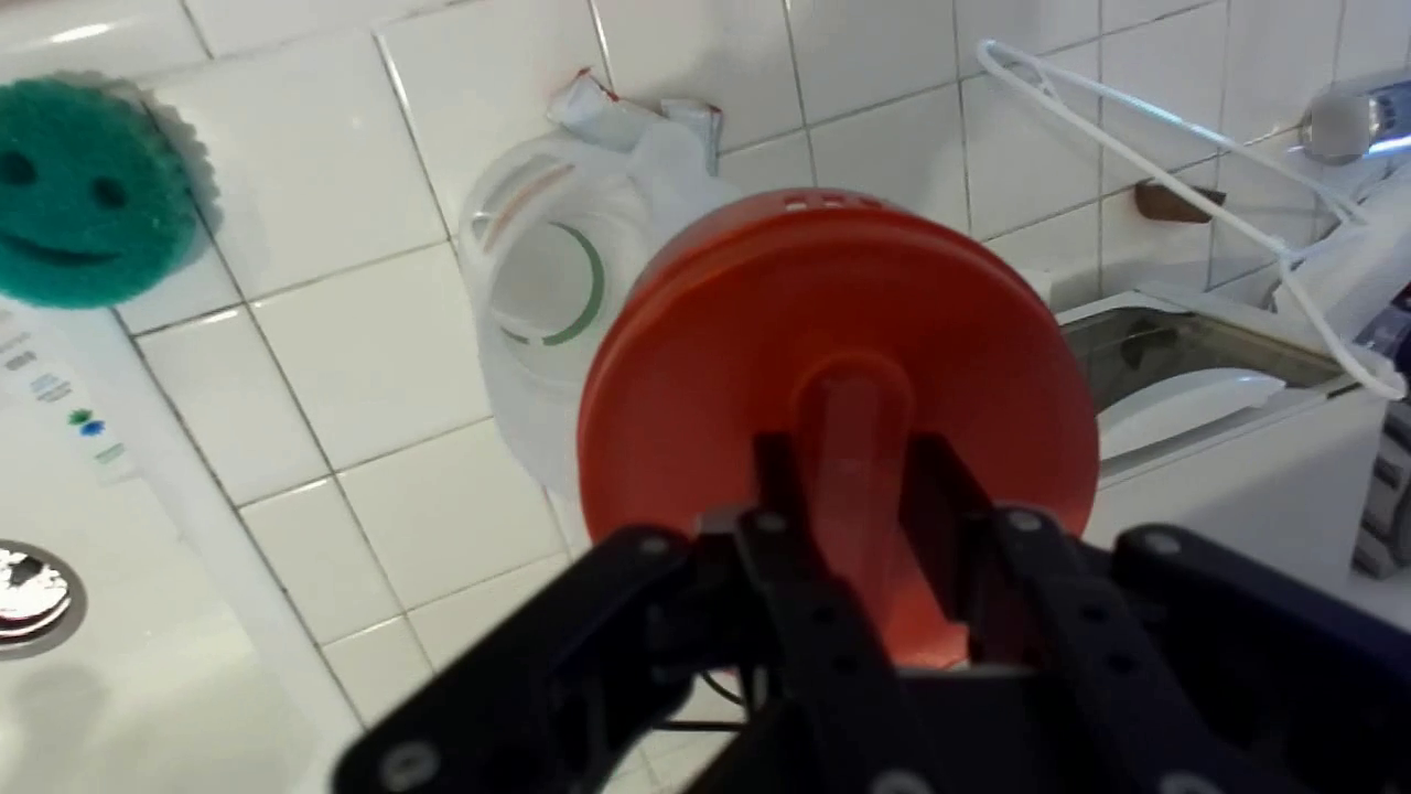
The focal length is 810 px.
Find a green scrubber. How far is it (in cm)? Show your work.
Position in the image: (87, 192)
Edge pixels: (98, 90), (98, 306)
Size in the image = 306 - 90 = 216 px
Actual size ≈ 9.4 cm
Distance = focal length * actual size / size in the image = 810 * 9.4 / 216 = 35.2 cm
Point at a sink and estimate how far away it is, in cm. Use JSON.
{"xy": [167, 619], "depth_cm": 67.8}
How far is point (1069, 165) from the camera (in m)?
0.57
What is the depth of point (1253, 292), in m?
0.68
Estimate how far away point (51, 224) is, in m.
0.36
